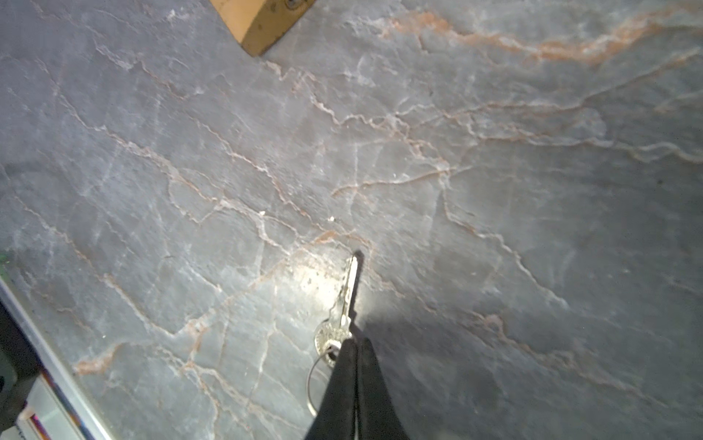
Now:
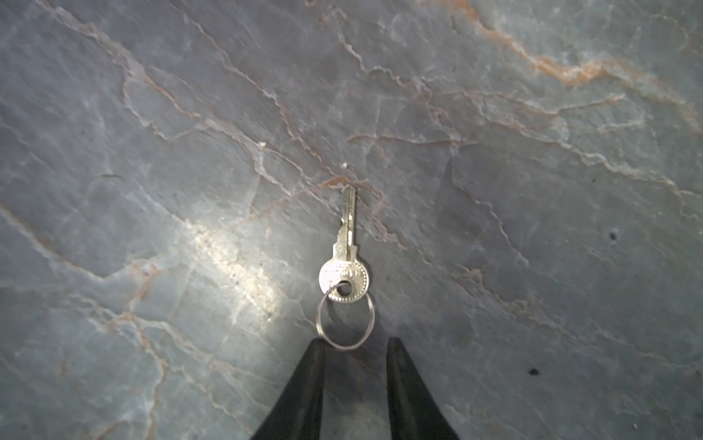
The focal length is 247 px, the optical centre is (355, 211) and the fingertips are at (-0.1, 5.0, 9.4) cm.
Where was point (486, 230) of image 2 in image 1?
[498, 267]
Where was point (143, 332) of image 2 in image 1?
[201, 377]
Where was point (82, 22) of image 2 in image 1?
[141, 148]
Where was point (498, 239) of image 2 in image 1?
[517, 277]
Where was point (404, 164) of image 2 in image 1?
[389, 207]
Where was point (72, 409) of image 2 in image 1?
[167, 434]
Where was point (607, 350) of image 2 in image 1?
out of view
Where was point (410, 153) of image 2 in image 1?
[395, 194]
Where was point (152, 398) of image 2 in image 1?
[212, 431]
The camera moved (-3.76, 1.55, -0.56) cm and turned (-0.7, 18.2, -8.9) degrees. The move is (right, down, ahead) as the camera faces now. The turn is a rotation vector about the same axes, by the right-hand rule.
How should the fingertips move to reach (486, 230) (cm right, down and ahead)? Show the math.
In image 1: (498, 267)
Lens distortion: small
Without the rotation = (498, 267) rotated by (0.7, -18.2, 8.9) degrees = (398, 271)
Parallax in x = 398 - 486 = -88 px
Pixels from centre = 398 - 355 = 43 px
Depth = (focal length * move right - pixels from centre * move ahead) / parallax = (247 * (-3.76) - 43 * (-0.56)) / (-88) = (-928.72 - (-24.08)) / (-88) = -904.64 / (-88) = 10.3 cm
Right of the camera = (x - centre x) * depth / focal length = (486 - 355) * 10.3 / 247 = 5.5 cm
Down from the camera = (y - centre y) * depth / focal length = (230 - 211) * 10.3 / 247 = 0.8 cm
Offset = (right, down, depth) - fingertips = (5.5, 0.8, 10.3) - (-0.1, 5.0, 9.4) = (5.6, -4.2, 0.9) cm
Between the fingers? no
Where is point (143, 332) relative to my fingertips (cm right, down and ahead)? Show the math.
In image 1: (201, 377)
Lens distortion: small
Without the rotation = (201, 377) rotated by (0.7, -18.2, 8.9) degrees = (25, 388)
Parallax in x = 25 - 143 = -118 px
Pixels from centre = 25 - 355 = -330 px
Depth = (focal length * move right - pixels from centre * move ahead) / parallax = (247 * (-3.76) - (-330) * (-0.56)) / (-118) = (-928.72 - 184.8) / (-118) = -1113.52 / (-118) = 9.4 cm
Right of the camera ~ -8.1 cm
Down from the camera ~ 4.3 cm
Offset = (right, down, depth) - fingertips = (-8.1, 4.3, 9.4) - (-0.1, 5.0, 9.4) = (-8.0, -0.7, 0.0) cm
Between the fingers? no
